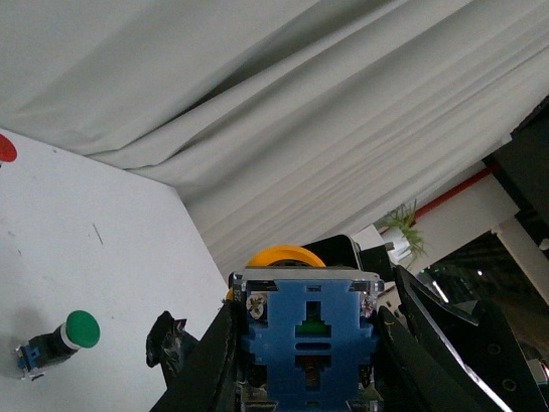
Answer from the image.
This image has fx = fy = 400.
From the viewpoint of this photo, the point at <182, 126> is 0.708 meters away.
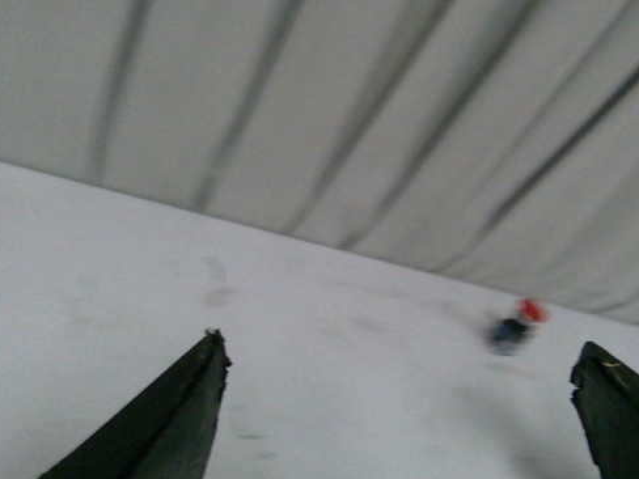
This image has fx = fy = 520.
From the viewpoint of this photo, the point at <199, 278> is 0.556 meters away.
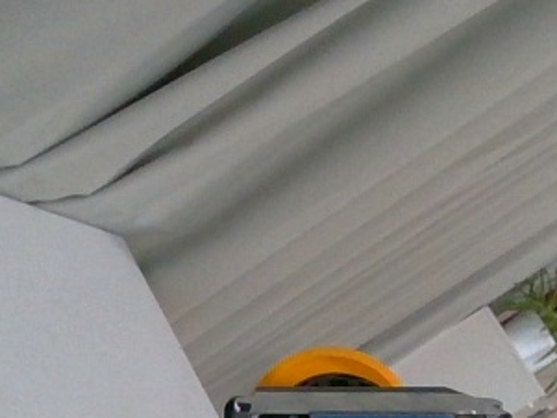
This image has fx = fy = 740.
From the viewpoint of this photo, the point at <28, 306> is 0.683 meters away.
